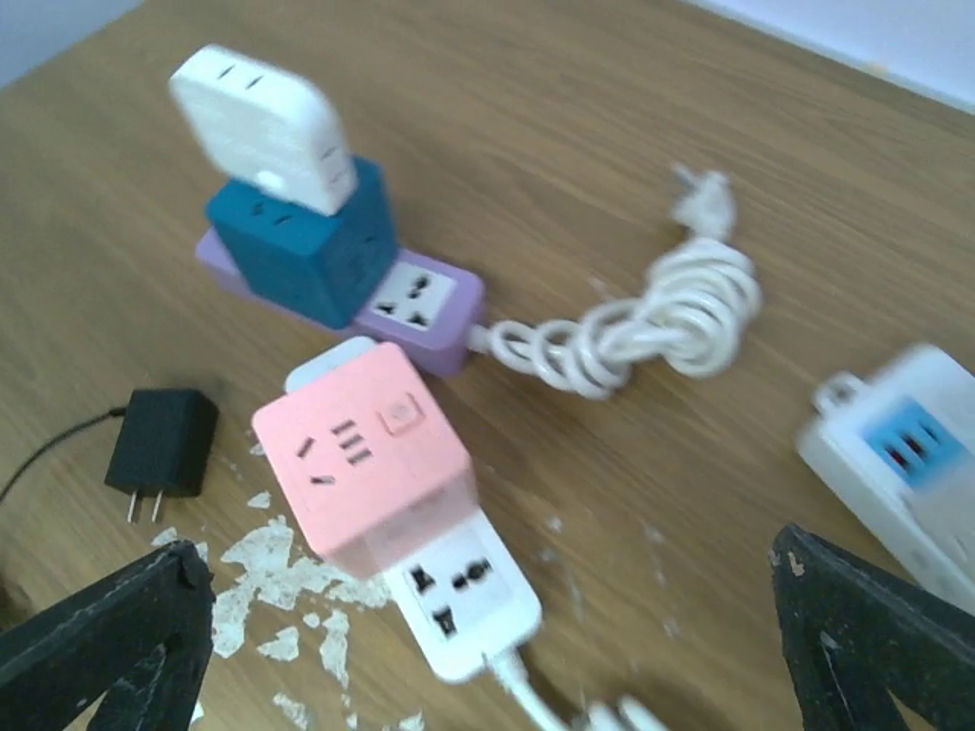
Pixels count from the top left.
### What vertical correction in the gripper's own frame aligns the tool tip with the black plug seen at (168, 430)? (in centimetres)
down 7.9 cm

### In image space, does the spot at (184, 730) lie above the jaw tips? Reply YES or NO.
NO

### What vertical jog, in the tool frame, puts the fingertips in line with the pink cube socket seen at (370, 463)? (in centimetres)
down 4.5 cm

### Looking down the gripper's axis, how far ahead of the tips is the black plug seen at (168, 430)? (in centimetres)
16.7 cm

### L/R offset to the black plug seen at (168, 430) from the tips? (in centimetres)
left 15.3 cm

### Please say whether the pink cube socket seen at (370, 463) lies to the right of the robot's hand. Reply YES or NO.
NO

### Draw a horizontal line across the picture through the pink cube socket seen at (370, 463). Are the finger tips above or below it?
below

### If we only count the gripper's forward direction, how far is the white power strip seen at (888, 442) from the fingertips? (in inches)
5.7 in

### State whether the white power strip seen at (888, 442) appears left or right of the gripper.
right

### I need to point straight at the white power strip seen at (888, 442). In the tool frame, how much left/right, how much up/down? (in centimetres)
right 17.3 cm, down 7.1 cm

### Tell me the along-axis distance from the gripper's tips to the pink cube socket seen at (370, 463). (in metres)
0.094 m

